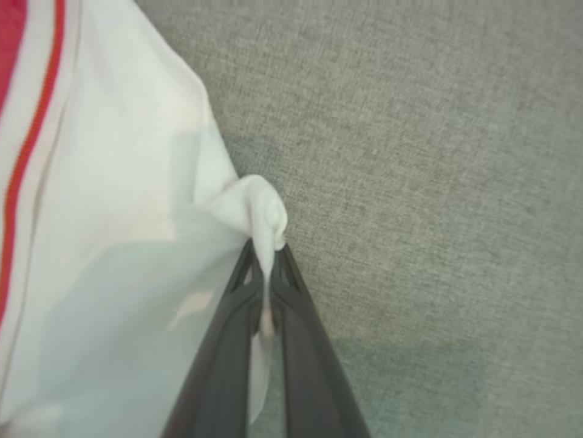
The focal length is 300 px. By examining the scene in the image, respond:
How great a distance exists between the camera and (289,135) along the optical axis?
8.9cm

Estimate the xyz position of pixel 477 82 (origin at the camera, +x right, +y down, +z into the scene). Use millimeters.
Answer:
(60, -44, 102)

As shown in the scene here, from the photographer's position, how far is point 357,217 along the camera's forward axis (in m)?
0.10

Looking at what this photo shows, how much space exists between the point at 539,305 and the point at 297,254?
0.10 meters

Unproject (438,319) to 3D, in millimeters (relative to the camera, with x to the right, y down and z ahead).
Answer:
(50, 35, 109)

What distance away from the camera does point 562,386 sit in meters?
0.13

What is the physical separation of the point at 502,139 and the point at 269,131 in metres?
0.08

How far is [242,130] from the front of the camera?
0.09 m

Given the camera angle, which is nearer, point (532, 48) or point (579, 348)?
point (532, 48)

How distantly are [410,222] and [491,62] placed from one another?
5.9 cm

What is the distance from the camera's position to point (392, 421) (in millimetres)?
110

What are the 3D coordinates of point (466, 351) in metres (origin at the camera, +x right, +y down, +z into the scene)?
(0.062, 0.048, 0.113)

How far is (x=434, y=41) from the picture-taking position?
97 millimetres

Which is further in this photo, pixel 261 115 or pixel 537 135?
pixel 537 135

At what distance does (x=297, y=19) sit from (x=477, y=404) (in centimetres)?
14.8

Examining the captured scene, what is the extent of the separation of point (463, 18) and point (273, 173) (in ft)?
0.26

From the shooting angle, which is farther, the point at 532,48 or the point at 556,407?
the point at 556,407

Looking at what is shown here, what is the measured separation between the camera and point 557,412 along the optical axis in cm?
12.9

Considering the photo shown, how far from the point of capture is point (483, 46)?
0.10m

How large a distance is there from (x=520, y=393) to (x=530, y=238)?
0.06 m

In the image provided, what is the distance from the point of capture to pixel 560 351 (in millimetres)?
124
